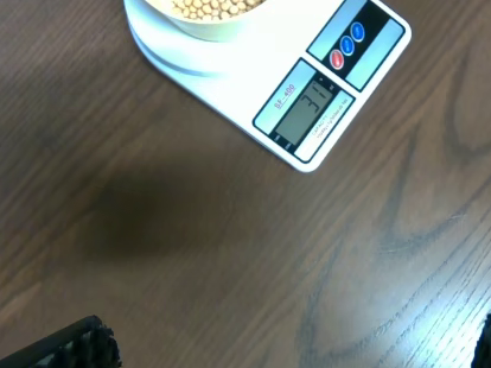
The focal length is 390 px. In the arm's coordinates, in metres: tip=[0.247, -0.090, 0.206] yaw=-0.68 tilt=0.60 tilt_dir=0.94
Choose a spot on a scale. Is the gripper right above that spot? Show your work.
Scale: at (287, 80)
Where the gripper would land: (304, 289)
Offset right in the image ≈ -0.014 m
Offset up in the image ≈ 0.164 m
Image right, in the arm's axes = (cos(yaw), sin(yaw)) = (cos(-0.68), sin(-0.68)) = (0.778, -0.629)
Image up, in the arm's axes = (-sin(yaw), cos(yaw)) = (0.629, 0.778)
Move = offset right · image right + offset up · image up = -0.014 · (0.778, -0.629) + 0.164 · (0.629, 0.778) = (0.092, 0.136) m
Goal = tip + move = (0.247, -0.090) + (0.092, 0.136) = (0.339, 0.046) m
Length of the move = √(0.092² + 0.136²) = 0.164 m
Lined up (within 0.02 m)? 0.164 ≥ 0.02, so no
